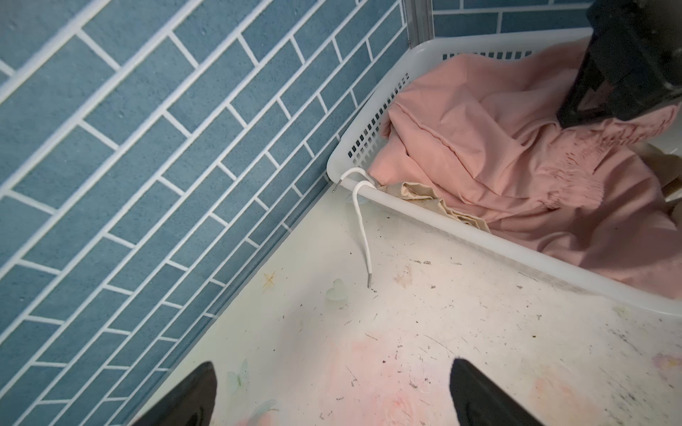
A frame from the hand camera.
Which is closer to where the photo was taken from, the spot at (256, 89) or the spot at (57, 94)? spot at (57, 94)
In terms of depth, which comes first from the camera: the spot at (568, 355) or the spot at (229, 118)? spot at (568, 355)
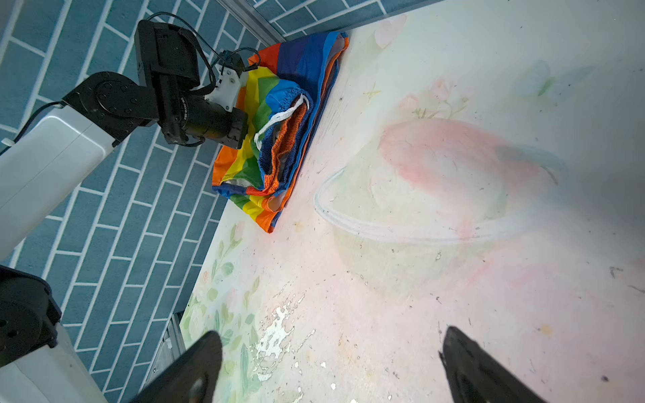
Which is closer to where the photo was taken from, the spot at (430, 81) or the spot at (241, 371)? spot at (430, 81)
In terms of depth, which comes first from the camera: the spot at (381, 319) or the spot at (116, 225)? spot at (381, 319)
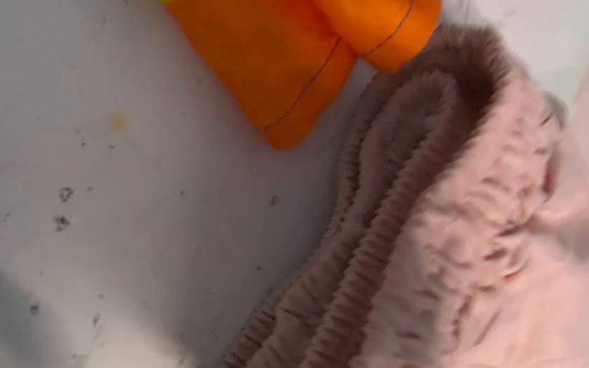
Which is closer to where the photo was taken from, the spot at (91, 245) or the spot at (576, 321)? spot at (91, 245)
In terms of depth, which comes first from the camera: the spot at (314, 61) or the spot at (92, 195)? spot at (92, 195)
